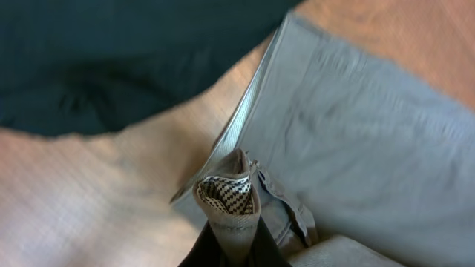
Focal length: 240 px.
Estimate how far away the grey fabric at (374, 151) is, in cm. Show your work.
Physical span ≈ 19.7 cm
Edge pixels: (336, 231), (412, 75)
Span in the image = √((412 − 336)² + (231 − 75)²) = 174 px
Distance from the camera = focal length × physical span / span in the image = 240 × 19.7 / 174 = 27.2 cm
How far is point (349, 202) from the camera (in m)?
0.265
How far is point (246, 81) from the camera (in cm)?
23.8
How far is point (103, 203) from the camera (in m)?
0.218
